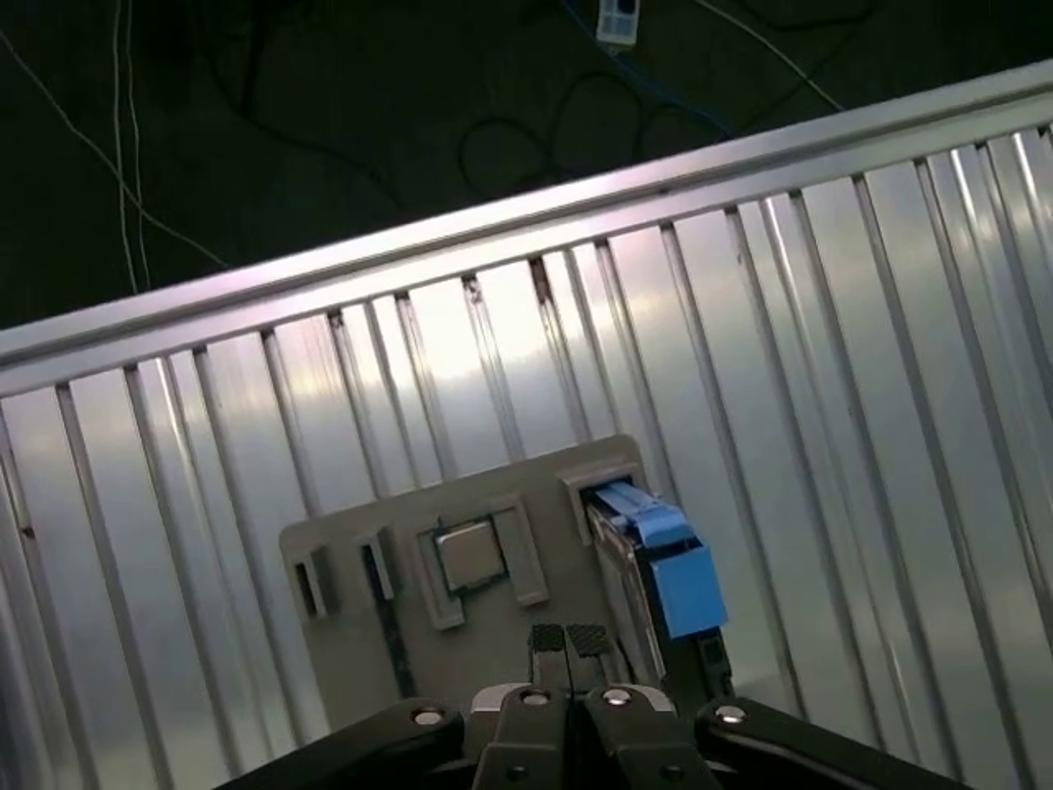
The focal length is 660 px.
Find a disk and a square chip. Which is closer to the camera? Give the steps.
Disk: at (657, 560), depth ≈ 21.8 cm
Square chip: at (469, 557), depth ≈ 35.6 cm
Comparison: 21.8 < 35.6
Answer: disk
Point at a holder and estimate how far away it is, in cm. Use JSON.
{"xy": [336, 619], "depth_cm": 36.1}
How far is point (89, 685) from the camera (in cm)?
36.5
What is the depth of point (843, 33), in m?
1.26
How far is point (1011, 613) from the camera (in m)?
0.38
